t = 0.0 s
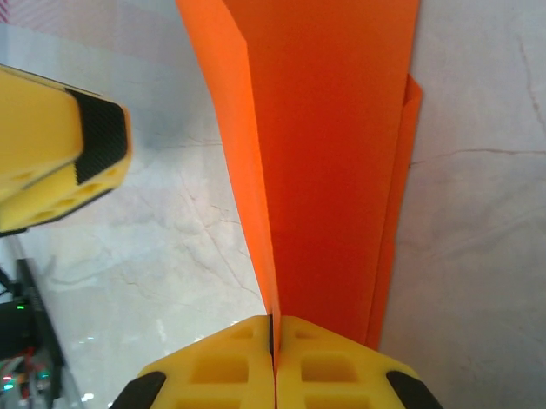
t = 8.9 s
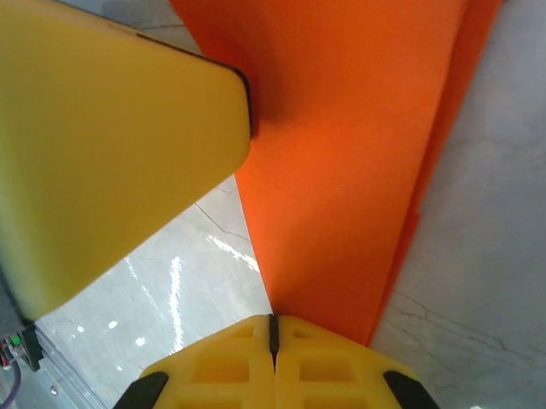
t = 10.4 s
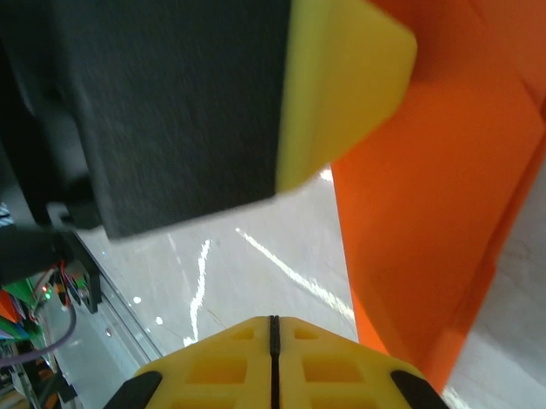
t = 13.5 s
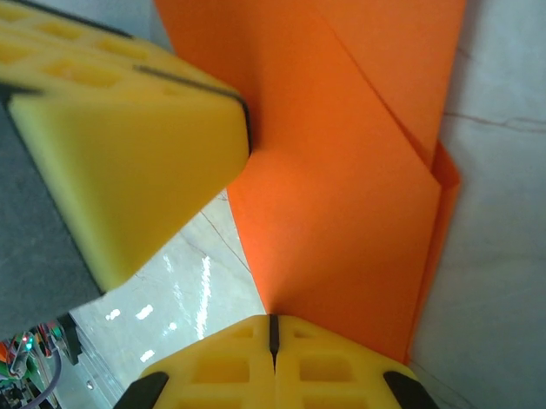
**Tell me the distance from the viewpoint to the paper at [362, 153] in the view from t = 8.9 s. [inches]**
2.3 in

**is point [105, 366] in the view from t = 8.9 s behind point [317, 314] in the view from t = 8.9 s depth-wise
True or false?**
True

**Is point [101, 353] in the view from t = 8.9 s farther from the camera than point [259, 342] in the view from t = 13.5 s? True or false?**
True

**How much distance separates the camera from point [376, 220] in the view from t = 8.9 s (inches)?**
2.5 in

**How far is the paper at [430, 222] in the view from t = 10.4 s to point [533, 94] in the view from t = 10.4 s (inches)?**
1.4 in

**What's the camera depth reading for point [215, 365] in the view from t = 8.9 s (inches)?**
2.8 in

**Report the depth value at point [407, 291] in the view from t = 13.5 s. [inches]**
2.4 in

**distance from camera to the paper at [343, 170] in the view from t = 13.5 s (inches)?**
2.4 in

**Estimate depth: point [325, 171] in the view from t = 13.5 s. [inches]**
2.5 in

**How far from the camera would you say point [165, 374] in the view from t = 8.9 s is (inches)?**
2.5 in

